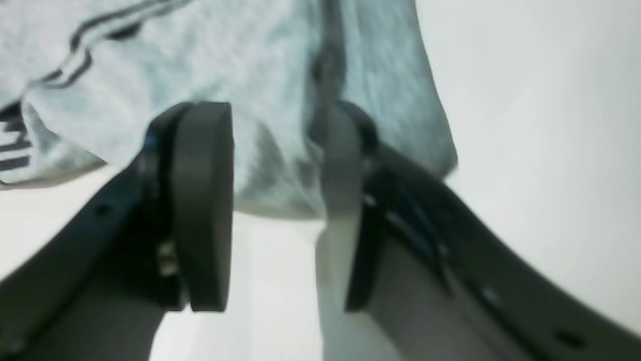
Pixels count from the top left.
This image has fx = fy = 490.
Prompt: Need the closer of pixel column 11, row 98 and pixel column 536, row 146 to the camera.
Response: pixel column 536, row 146

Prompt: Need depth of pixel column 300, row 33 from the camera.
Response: about 6.1 inches

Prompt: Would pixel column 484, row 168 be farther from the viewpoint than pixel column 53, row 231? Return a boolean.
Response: false

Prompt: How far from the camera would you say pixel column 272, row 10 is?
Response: about 6.7 inches

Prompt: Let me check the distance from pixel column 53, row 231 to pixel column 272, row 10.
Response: about 5.2 inches

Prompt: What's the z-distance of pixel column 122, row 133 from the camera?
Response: about 7.6 inches

